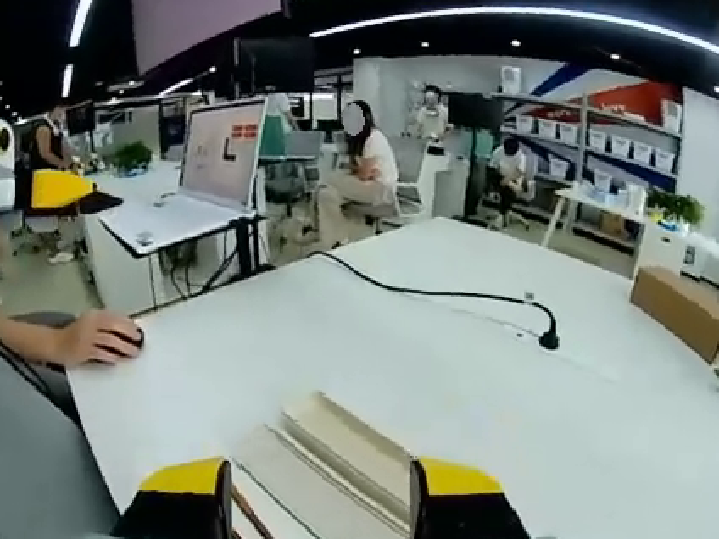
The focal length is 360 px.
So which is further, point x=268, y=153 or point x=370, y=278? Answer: point x=268, y=153
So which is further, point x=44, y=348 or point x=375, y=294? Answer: point x=375, y=294
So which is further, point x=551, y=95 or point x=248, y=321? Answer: point x=551, y=95
